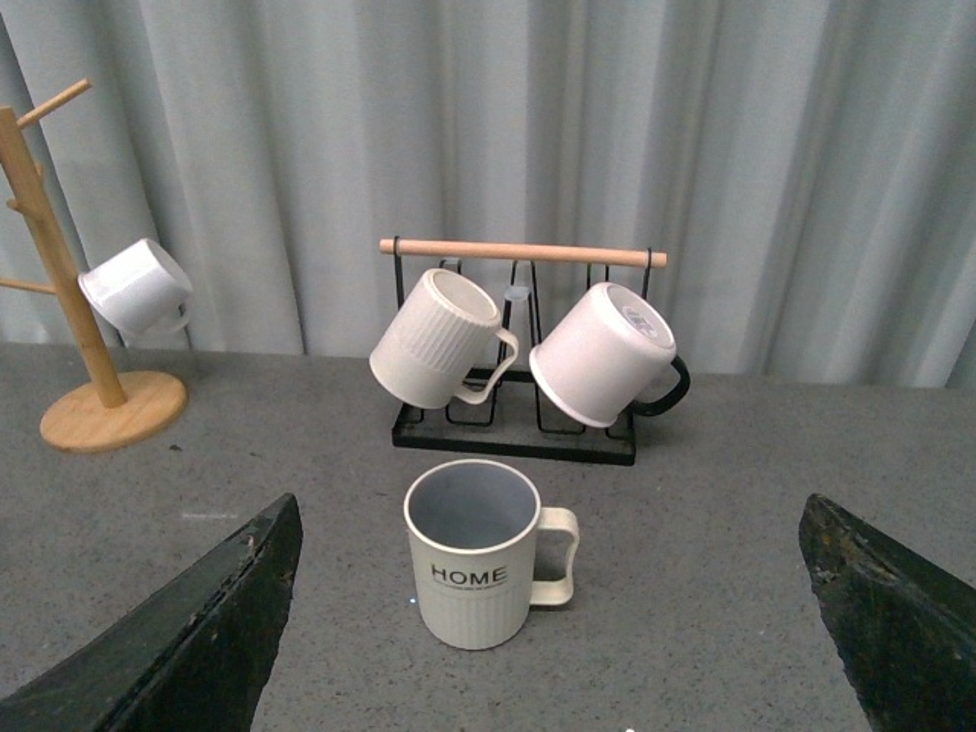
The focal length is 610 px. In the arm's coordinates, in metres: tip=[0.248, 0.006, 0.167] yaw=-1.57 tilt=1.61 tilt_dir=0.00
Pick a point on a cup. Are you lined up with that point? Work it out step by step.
Cup: at (476, 514)
Where the gripper would land, going straight down: below the picture
Offset right in the picture ≈ -0.024 m
Offset up in the picture ≈ 0.255 m
Picture right, in the arm's axes = (cos(yaw), sin(yaw)) = (cos(-1.57), sin(-1.57)) = (0.001, -1.000)
Picture up, in the arm's axes = (-sin(yaw), cos(yaw)) = (1.000, 0.001)
Move = offset right × picture right + offset up × picture up = -0.024 × (0.001, -1.000) + 0.255 × (1.000, 0.001) = (0.255, 0.024) m
New position = tip + move = (0.248, 0.006) + (0.255, 0.024) = (0.503, 0.030) m
Distance to move = √(0.255² + 0.024²) = 0.256 m
Lined up (within 0.02 m)? 0.256 ≥ 0.02, so no
